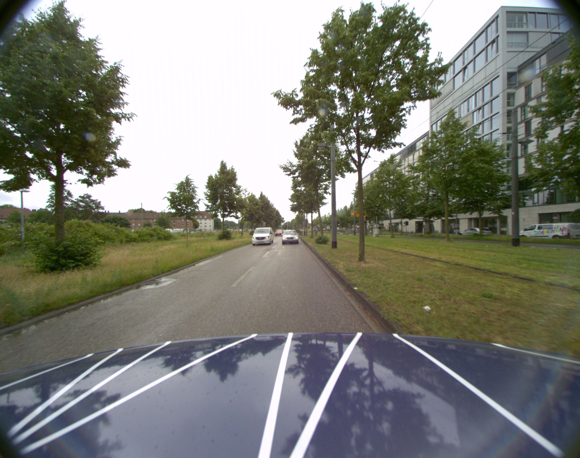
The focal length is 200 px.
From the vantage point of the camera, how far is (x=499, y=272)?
21.8ft

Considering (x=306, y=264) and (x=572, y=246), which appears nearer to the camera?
(x=306, y=264)

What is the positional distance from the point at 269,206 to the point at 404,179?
37547 millimetres

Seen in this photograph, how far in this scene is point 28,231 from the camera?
608 inches

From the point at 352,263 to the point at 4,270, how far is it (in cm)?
1437

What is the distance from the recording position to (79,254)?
27.2 ft

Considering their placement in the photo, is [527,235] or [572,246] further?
[527,235]

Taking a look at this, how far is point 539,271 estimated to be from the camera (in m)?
6.62

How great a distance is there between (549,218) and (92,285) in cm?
5182

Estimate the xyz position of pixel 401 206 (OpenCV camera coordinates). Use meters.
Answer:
(25.38, -5.69, 46.71)

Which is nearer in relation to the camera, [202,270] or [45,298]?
[45,298]

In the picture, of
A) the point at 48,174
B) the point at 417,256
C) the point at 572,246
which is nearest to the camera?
the point at 48,174

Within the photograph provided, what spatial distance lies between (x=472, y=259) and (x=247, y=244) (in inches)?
726

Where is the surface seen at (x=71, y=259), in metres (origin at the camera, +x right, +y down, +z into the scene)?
(-8.69, 1.12, 8.05)

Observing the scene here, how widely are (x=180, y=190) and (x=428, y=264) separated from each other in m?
18.5

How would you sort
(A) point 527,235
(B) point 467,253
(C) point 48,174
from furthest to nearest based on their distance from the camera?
(A) point 527,235 > (B) point 467,253 > (C) point 48,174

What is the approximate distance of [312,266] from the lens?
30.0 ft

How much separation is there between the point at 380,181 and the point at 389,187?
83.2 inches

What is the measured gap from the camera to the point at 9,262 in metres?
9.81

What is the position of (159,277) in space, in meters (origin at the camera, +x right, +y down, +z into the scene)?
(-4.86, 1.71, 7.53)

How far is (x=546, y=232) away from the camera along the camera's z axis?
72.7 ft

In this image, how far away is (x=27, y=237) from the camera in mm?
14804

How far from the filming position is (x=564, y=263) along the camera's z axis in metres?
8.03
